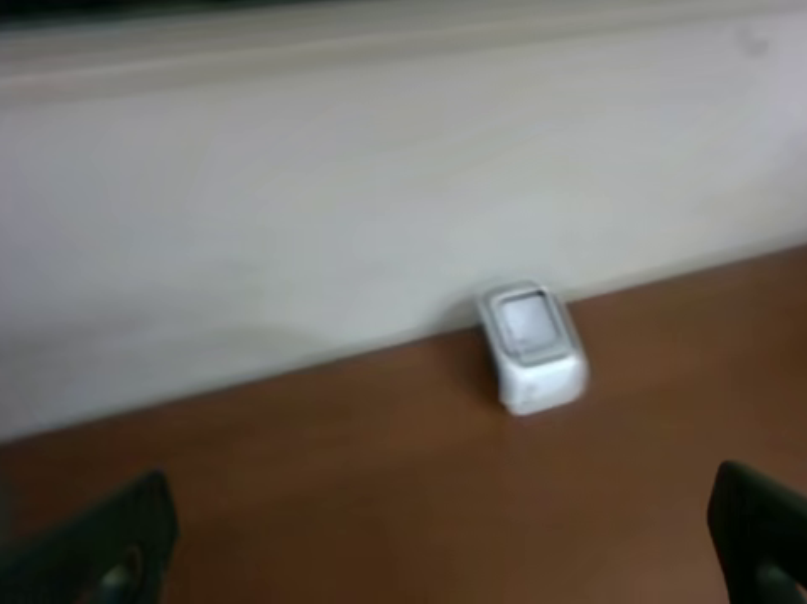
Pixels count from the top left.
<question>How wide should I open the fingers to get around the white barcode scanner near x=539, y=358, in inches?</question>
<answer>3.8 inches</answer>
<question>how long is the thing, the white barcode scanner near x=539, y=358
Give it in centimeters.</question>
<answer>14.7 centimeters</answer>
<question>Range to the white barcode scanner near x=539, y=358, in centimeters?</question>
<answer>60.5 centimeters</answer>
